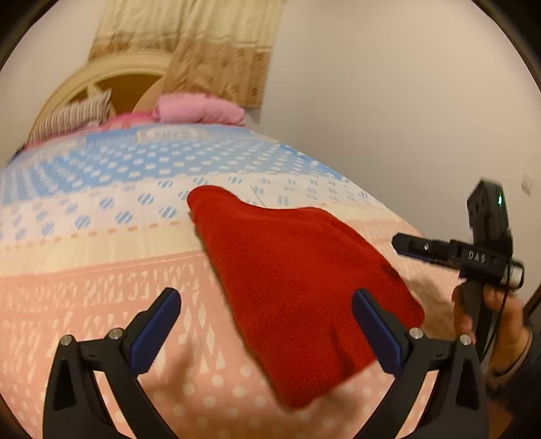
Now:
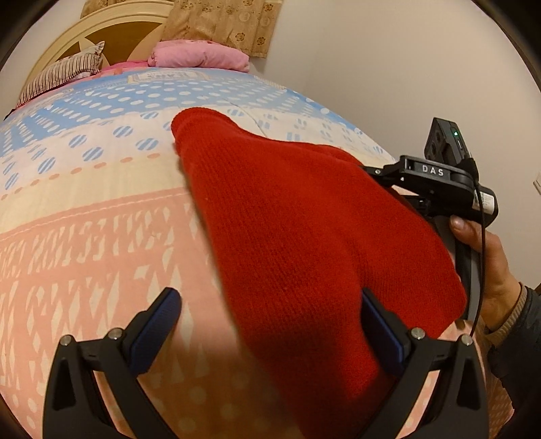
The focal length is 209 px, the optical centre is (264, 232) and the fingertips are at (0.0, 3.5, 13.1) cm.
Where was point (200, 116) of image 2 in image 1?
[210, 195]
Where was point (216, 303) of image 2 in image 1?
[229, 324]
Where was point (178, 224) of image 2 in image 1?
[200, 276]
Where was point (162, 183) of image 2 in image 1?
[185, 246]
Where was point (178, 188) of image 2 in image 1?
[197, 250]
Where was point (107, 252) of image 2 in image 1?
[152, 294]
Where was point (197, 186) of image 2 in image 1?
[213, 251]
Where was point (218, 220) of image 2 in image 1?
[230, 274]
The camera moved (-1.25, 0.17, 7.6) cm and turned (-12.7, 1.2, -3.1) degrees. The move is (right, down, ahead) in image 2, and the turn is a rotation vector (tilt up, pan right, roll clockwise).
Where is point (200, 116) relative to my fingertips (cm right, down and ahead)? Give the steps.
In image 1: (210, 195)
Lens distortion: too large to triangulate
Depth by eye ≈ 18.1 cm
Right of the camera ≈ -6.6 cm
Down from the camera ≈ -11.8 cm
Offset = (right, down, depth) - fingertips = (-6.6, -11.8, 18.1) - (0.0, 3.5, 13.1) = (-6.6, -15.3, 5.0) cm
Would closing now pinch that exact spot? no
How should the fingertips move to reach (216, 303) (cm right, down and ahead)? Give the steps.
In image 1: (229, 324)
Lens distortion: too large to triangulate
Depth by eye ≈ 11.2 cm
Right of the camera ≈ -2.8 cm
Down from the camera ≈ 4.1 cm
Offset = (right, down, depth) - fingertips = (-2.8, 4.1, 11.2) - (0.0, 3.5, 13.1) = (-2.8, 0.6, -1.9) cm
Would closing now pinch that exact spot? maybe
